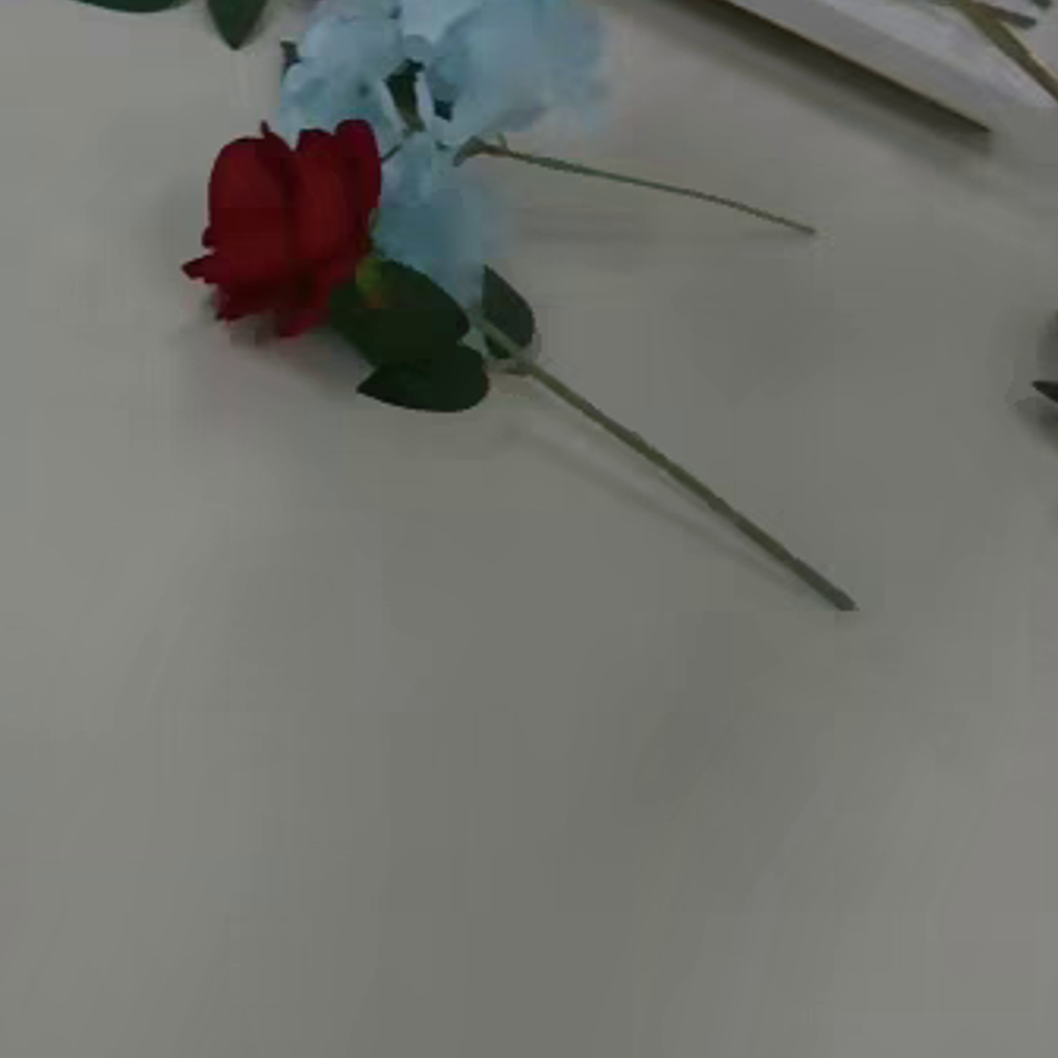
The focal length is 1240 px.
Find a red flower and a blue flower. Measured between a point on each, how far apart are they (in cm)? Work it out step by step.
Red flower: pixel (284, 228), depth ≈ 46.7 cm
Blue flower: pixel (461, 20), depth ≈ 49.5 cm
Offset in the image plane ≈ 11.8 cm
Depth offset = 49.5 − 46.7 = 2.8 cm
Distance = √(offset in the image plane² + depth offset²) = √(11.8² + 2.8²) = 12.1 cm
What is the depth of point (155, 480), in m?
0.472
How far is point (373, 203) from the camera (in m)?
0.471
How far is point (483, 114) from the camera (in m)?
0.505
